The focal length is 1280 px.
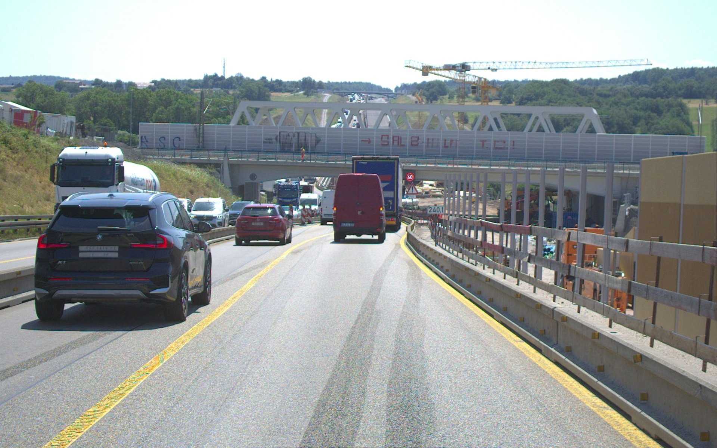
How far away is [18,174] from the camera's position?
75.0 meters

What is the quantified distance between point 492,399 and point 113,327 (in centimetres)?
669

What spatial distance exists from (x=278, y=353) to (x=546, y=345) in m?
2.75

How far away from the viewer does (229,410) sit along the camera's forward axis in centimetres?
948

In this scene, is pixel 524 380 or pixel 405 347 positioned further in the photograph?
pixel 405 347

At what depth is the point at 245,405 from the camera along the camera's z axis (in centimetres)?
979

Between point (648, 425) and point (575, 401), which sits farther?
point (575, 401)

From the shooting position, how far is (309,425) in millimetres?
8850

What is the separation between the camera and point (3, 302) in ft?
56.9

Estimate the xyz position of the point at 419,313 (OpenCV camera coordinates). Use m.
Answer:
(0.89, 1.31, 17.93)

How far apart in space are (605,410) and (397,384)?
1.93 meters

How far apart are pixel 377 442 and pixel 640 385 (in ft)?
7.29

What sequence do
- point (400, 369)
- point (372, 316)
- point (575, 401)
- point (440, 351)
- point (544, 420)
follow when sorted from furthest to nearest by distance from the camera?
point (372, 316) > point (440, 351) > point (400, 369) > point (575, 401) > point (544, 420)

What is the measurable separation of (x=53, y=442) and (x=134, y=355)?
178 inches

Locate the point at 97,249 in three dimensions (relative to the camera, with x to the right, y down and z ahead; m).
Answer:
(-2.93, 0.34, 14.51)

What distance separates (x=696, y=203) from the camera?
108ft

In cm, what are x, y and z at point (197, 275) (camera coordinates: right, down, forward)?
(-202, 70, 1624)

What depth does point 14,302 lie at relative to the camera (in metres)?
18.0

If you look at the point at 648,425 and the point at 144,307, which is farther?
the point at 144,307

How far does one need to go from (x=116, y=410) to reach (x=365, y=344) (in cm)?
496

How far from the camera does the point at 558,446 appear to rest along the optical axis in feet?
26.5

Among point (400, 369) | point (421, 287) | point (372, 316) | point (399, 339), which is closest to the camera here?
point (400, 369)

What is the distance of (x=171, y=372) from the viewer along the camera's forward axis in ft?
37.6
